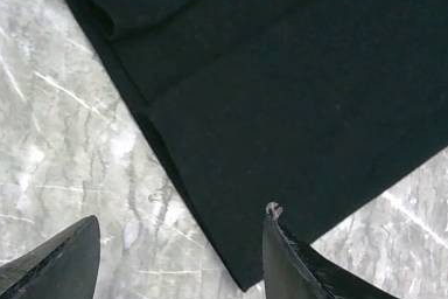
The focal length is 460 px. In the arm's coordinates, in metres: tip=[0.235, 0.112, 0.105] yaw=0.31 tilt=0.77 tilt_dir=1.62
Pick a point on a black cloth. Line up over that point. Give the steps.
Black cloth: at (298, 47)
Spot straight below the gripper: (140, 182)
Gap right in the picture ≈ 0.087 m
Gap up in the picture ≈ 0.072 m
Picture right, in the arm's axes = (cos(yaw), sin(yaw)) = (cos(0.31), sin(0.31)) = (0.952, 0.305)
Picture up, in the arm's axes = (-sin(yaw), cos(yaw)) = (-0.305, 0.952)
Move = gap right · picture right + gap up · picture up = 0.087 · (0.952, 0.305) + 0.072 · (-0.305, 0.952) = (0.061, 0.095) m
Goal = tip + move = (0.235, 0.112) + (0.061, 0.095) = (0.296, 0.207) m
Distance to move = √(0.061² + 0.095²) = 0.113 m
Lined up before the move (within 0.02 m)? 0.113 ≥ 0.02, so no
